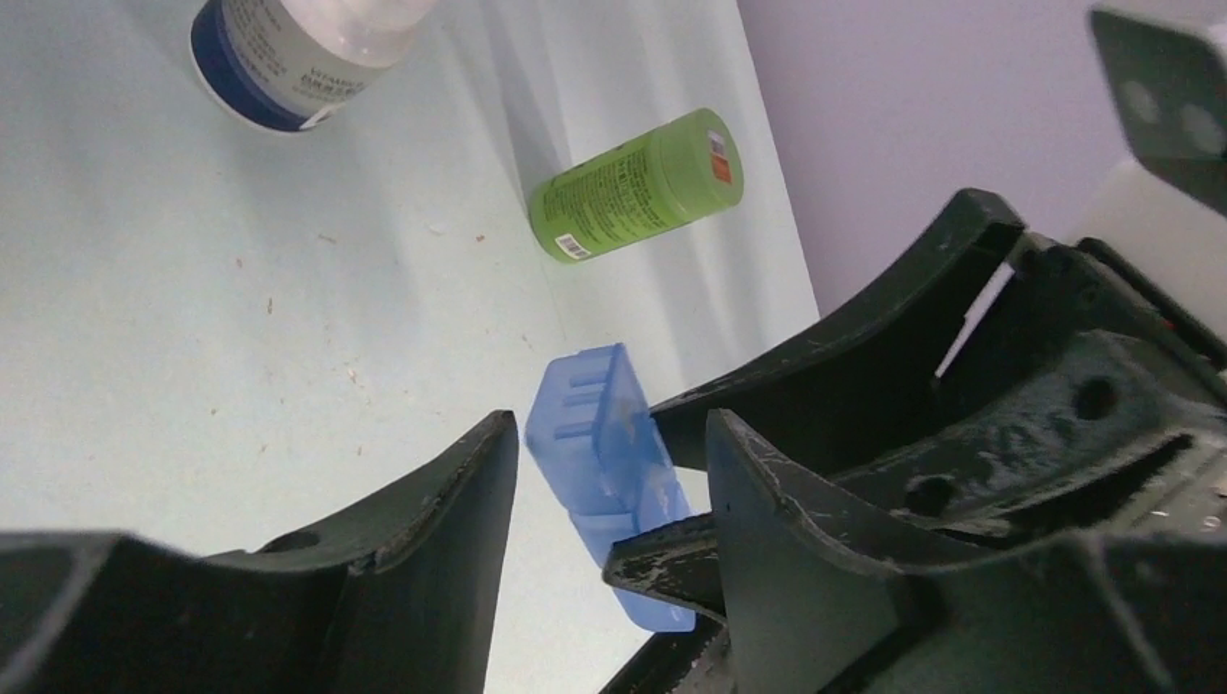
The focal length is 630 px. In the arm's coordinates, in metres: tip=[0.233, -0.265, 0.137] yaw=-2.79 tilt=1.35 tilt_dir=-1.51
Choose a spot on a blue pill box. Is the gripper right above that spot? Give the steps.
Blue pill box: at (593, 441)
Where the gripper would land: (608, 427)
Gap right in the image ≈ -0.006 m
Gap up in the image ≈ -0.005 m
Image right, in the arm's axes = (cos(yaw), sin(yaw)) = (cos(-2.79), sin(-2.79)) = (-0.939, -0.344)
Image up, in the arm's axes = (-sin(yaw), cos(yaw)) = (0.344, -0.939)
Move = gap right × image right + gap up × image up = -0.006 × (-0.939, -0.344) + (-0.005) × (0.344, -0.939) = (0.004, 0.007) m
Goal = tip + move = (0.233, -0.265) + (0.004, 0.007) = (0.237, -0.258) m
Distance to move = √(0.004² + 0.007²) = 0.008 m
Lined up (within 0.02 m)? 0.008 < 0.02, so yes
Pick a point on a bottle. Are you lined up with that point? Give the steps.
Bottle: at (287, 54)
Where the gripper would land: (608, 427)
Gap right in the image ≈ -0.059 m
Gap up in the image ≈ 0.121 m
Image right, in the arm's axes = (cos(yaw), sin(yaw)) = (cos(-2.79), sin(-2.79)) = (-0.939, -0.344)
Image up, in the arm's axes = (-sin(yaw), cos(yaw)) = (0.344, -0.939)
Move = gap right × image right + gap up × image up = -0.059 × (-0.939, -0.344) + 0.121 × (0.344, -0.939) = (0.097, -0.093) m
Goal = tip + move = (0.233, -0.265) + (0.097, -0.093) = (0.330, -0.358) m
Distance to move = √(0.097² + (-0.093)²) = 0.134 m
Lined up (within 0.02 m)? 0.134 ≥ 0.02, so no
